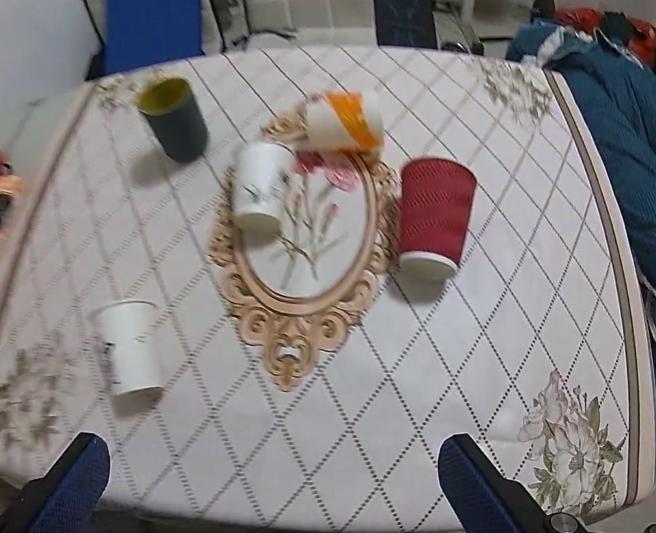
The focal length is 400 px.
Q: is the camera less than 10cm away from pixel column 484, row 449
A: No.
Q: Checking: how far is pixel column 587, row 399 from my camera right now?
A: 36.8cm.
Q: distance camera pixel column 104, row 391
A: 38.1cm.
Q: What's the 3D distance pixel column 484, row 449 to pixel column 104, row 391?
A: 41.3cm.
Q: Give me the range from the camera to pixel column 565, row 339.
A: 39.9cm.
Q: Find the depth of pixel column 374, row 238.
A: 45.5cm.
